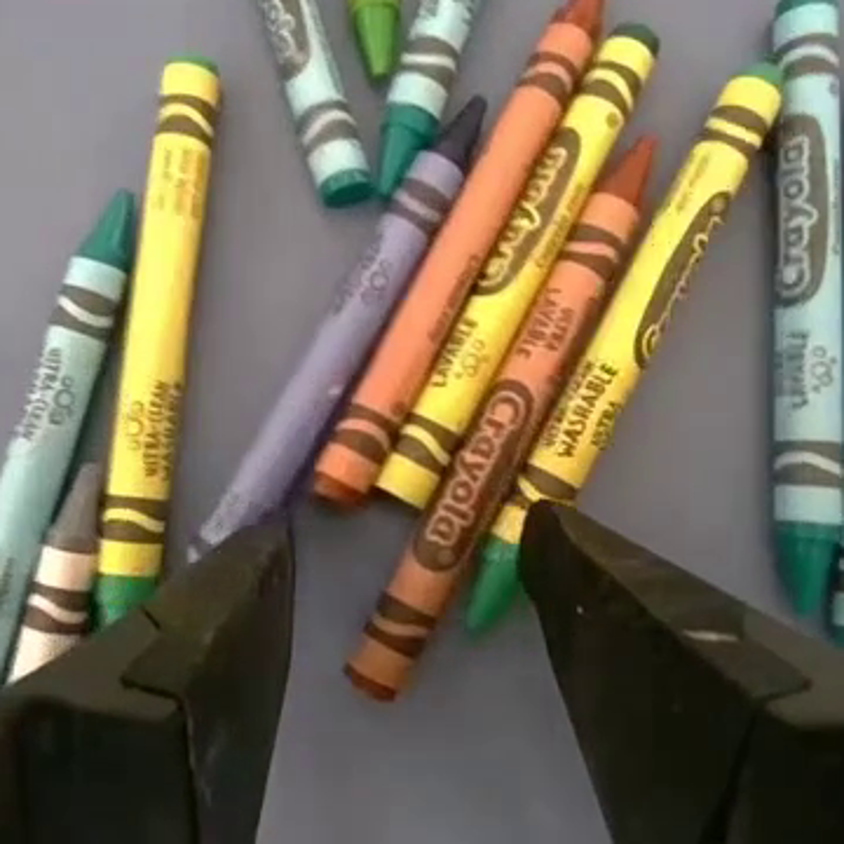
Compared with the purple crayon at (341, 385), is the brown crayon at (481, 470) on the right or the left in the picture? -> right
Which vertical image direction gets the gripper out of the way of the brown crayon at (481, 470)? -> down
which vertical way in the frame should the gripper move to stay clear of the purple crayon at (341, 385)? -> down
